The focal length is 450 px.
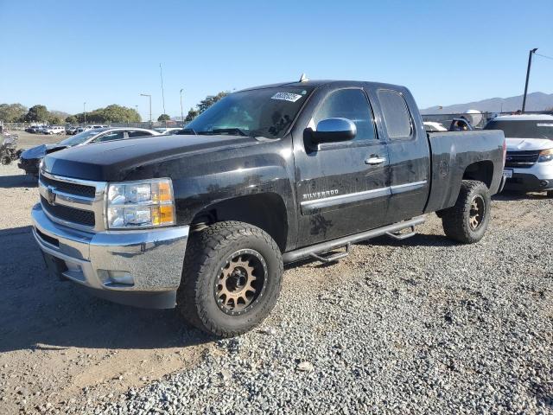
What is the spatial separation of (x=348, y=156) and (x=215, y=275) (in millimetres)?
1639

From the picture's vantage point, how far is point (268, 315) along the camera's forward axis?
11.7ft

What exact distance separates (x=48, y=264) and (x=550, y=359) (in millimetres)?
3610

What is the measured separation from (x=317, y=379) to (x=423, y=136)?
10.1 feet

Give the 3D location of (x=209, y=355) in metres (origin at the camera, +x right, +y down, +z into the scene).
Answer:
(-0.46, 1.01, 3.05)

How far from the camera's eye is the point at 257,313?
11.0ft

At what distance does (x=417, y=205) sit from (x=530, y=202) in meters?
5.58

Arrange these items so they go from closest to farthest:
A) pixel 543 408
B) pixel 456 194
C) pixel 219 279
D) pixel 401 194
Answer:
pixel 543 408 < pixel 219 279 < pixel 401 194 < pixel 456 194

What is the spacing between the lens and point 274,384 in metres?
2.69

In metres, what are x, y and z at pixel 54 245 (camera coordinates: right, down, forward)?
(-1.59, 0.27, 3.21)

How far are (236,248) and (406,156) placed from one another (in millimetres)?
2260

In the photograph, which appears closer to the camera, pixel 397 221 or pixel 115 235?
pixel 115 235

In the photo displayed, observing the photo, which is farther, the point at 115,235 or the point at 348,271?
the point at 348,271

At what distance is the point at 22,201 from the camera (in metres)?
8.98

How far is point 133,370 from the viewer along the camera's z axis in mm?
2881

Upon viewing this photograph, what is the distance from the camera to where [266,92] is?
14.2 feet

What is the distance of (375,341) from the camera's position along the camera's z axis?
323 cm

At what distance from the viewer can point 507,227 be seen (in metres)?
6.79

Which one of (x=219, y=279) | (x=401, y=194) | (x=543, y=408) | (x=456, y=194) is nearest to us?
(x=543, y=408)

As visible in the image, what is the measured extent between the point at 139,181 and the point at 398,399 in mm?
2029

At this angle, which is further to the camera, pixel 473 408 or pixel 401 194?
pixel 401 194

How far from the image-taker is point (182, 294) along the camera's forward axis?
3053 millimetres

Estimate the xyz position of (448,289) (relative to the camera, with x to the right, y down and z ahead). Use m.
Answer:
(1.63, 0.77, 4.24)
